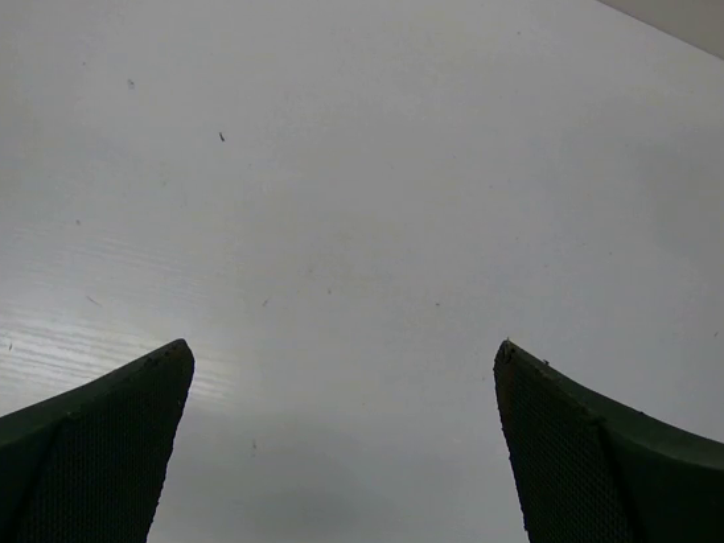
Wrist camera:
Point 62,41: less than 200 mm from camera? Yes or no?

No.

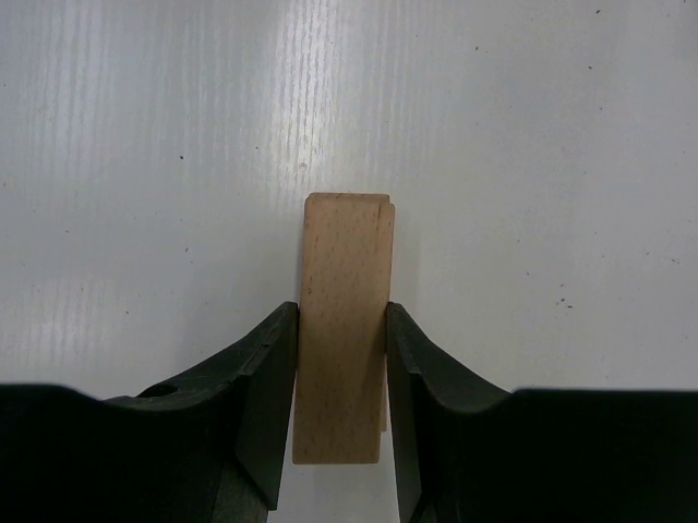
Point 531,258: less than 470 mm from camera? Yes or no?

Yes.

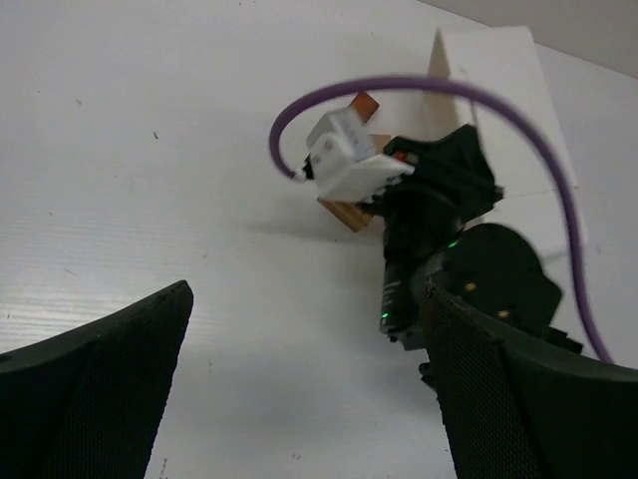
Point 89,370: less than 50 mm from camera? Yes or no?

No.

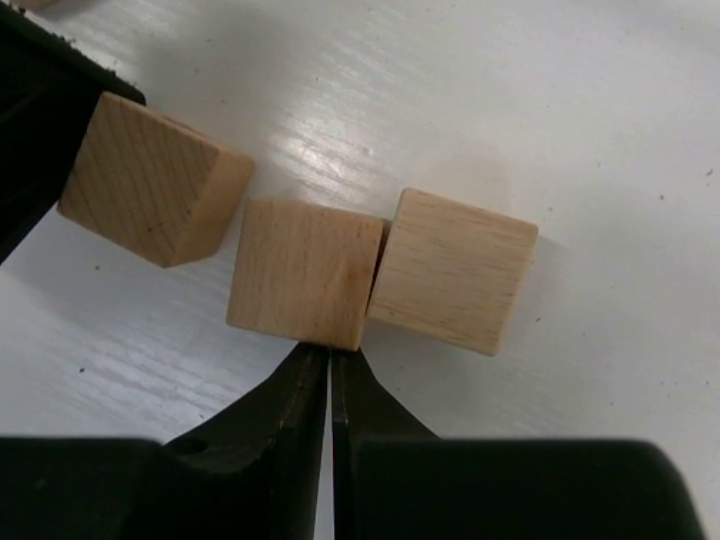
Point 480,149: less than 64 mm from camera? Yes or no?

No.

